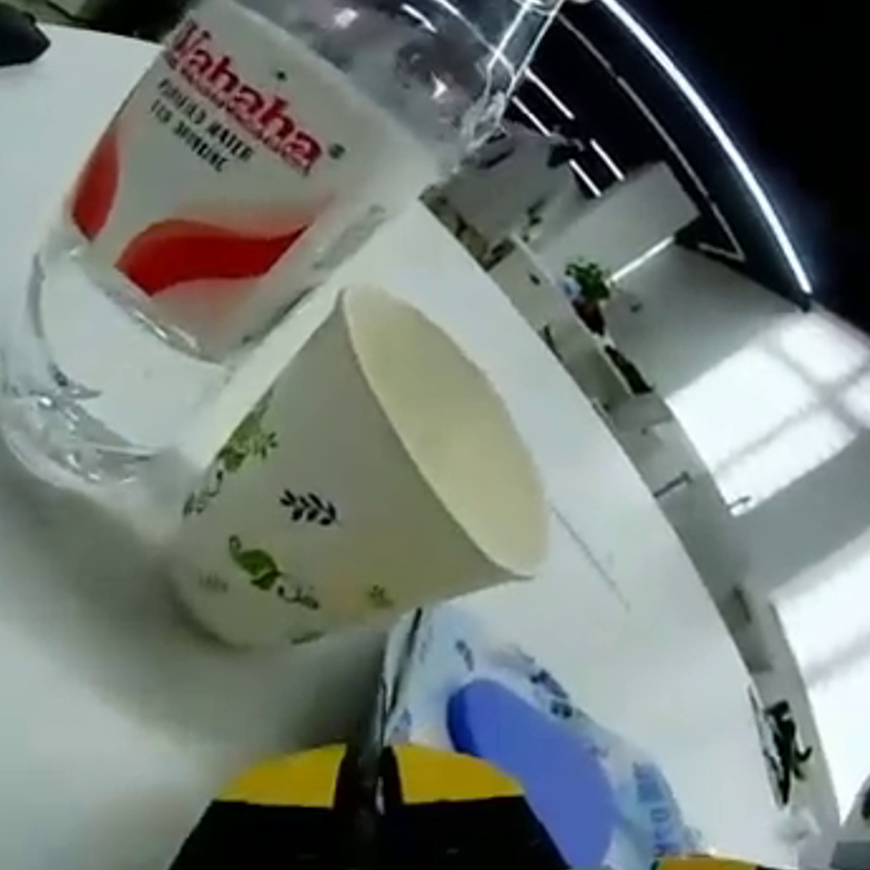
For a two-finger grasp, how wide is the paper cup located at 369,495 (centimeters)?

roughly 5.8 cm

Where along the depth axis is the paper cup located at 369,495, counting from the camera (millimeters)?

About 90 mm.

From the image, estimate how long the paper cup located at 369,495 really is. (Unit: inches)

I'd guess 3.5 in.

